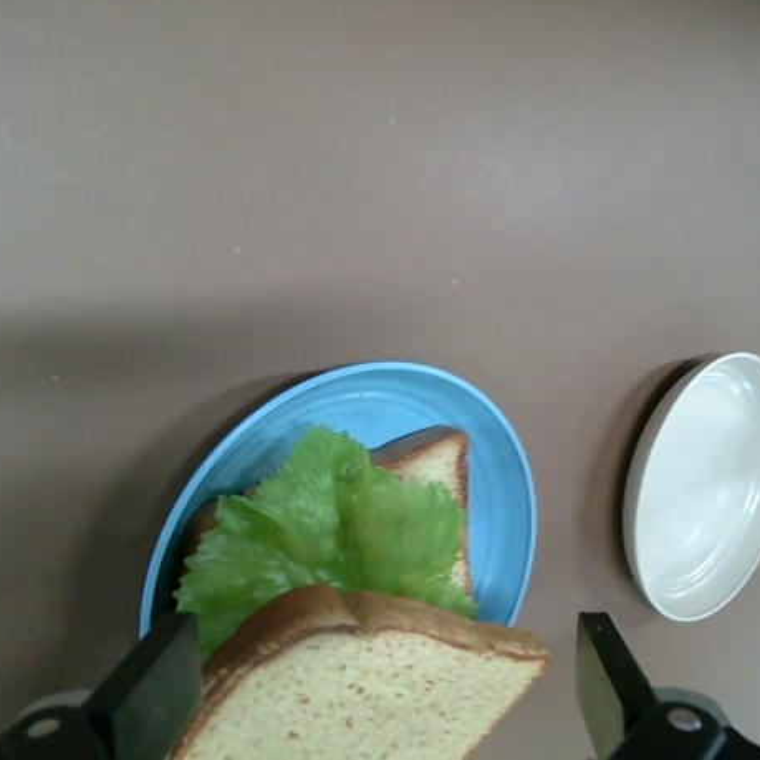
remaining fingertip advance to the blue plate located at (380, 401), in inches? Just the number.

5.6

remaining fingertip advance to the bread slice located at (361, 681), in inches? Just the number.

2.9

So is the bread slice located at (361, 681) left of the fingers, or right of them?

left

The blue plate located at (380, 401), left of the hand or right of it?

left

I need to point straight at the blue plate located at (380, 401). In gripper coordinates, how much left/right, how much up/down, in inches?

left 0.5, then up 1.6

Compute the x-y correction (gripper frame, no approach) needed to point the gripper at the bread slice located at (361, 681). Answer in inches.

left 0.6, then down 2.3

